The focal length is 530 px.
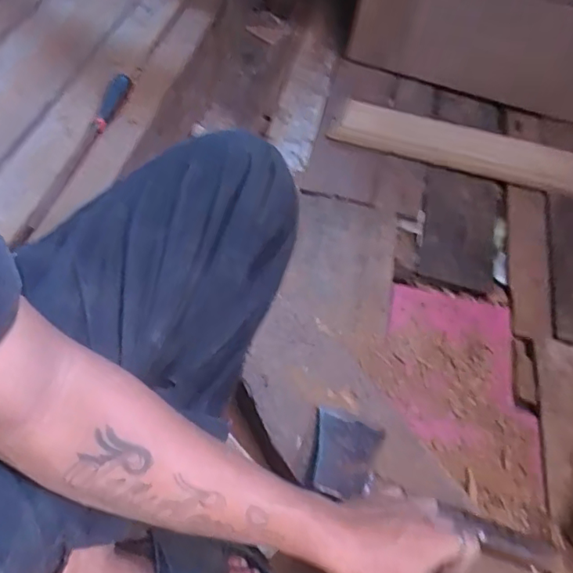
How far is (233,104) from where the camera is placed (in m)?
1.173

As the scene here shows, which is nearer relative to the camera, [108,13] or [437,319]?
[437,319]

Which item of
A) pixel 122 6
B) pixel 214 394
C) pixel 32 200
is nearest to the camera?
pixel 214 394

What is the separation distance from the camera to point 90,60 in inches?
35.06

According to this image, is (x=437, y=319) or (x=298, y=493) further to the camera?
(x=437, y=319)

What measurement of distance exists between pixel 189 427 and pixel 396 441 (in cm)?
30.3

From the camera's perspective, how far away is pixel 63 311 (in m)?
0.414

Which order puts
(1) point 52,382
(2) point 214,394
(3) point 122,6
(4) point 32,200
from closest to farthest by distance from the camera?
1. (1) point 52,382
2. (2) point 214,394
3. (4) point 32,200
4. (3) point 122,6

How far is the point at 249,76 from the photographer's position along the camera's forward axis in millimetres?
1151

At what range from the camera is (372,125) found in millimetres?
1017

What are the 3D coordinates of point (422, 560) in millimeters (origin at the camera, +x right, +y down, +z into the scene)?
(103, 207, 403)

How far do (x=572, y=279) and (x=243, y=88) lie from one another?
75.7 centimetres

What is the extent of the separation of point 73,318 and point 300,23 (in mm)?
1132

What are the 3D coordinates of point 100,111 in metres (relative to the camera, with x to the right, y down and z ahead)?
(-0.284, -0.268, 0.815)

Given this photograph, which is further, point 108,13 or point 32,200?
point 108,13

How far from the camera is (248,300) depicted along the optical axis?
0.474 m

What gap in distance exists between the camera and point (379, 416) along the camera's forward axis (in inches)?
24.34

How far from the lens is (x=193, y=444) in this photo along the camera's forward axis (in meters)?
0.370

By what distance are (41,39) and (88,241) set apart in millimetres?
730

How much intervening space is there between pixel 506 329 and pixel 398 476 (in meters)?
0.341

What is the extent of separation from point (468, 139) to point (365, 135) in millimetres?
189

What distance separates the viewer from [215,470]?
0.368 m

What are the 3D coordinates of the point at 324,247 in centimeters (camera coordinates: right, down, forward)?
(5.9, -6.0, 82.8)
